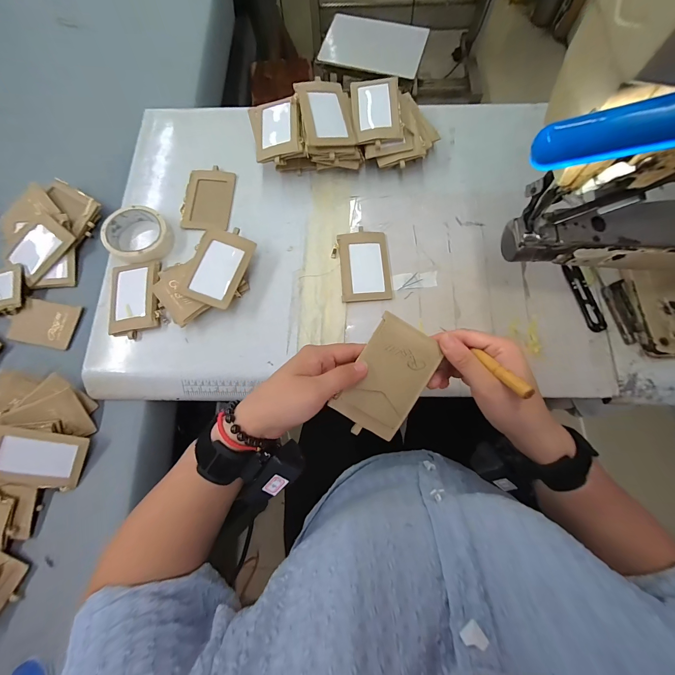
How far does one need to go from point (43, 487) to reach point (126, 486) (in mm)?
105

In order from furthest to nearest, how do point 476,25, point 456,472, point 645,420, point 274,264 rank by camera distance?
point 476,25, point 645,420, point 274,264, point 456,472

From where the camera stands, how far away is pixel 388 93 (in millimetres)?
452

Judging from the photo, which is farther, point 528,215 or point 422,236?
point 422,236

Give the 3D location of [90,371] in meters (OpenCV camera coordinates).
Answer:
(-0.350, 0.049, 0.423)

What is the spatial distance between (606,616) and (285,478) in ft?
0.794

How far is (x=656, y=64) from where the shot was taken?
13.2cm

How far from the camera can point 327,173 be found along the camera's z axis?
0.497m

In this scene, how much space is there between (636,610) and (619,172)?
29.0cm

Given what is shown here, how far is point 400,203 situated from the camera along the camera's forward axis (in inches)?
18.82

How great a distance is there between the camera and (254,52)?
109.4 centimetres

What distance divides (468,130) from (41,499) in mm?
867

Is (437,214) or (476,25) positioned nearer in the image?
(437,214)

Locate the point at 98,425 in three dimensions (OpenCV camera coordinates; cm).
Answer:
(-35.3, 13.0, 44.0)

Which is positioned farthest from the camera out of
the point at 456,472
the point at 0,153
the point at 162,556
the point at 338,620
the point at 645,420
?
the point at 645,420

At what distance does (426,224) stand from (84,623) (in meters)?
0.583

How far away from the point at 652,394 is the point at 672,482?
1.115 meters

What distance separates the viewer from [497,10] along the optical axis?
1.117 meters

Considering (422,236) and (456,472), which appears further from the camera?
(422,236)

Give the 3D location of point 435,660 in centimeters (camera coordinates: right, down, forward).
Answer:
(6.2, 20.5, 18.9)

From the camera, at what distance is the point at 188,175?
19.68 inches

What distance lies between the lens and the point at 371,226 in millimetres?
467

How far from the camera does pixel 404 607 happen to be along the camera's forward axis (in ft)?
0.679
